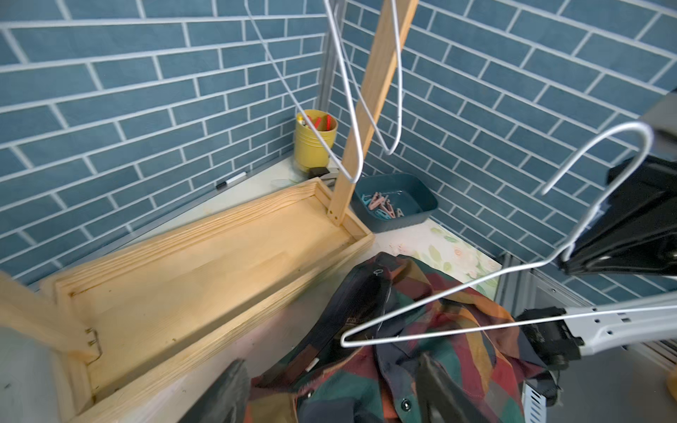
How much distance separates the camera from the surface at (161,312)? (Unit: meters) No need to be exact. 0.41
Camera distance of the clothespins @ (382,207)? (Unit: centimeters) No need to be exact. 70
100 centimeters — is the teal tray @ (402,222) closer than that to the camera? yes
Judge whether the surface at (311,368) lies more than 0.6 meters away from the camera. no
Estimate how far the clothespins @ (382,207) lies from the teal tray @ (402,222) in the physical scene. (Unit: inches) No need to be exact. 3
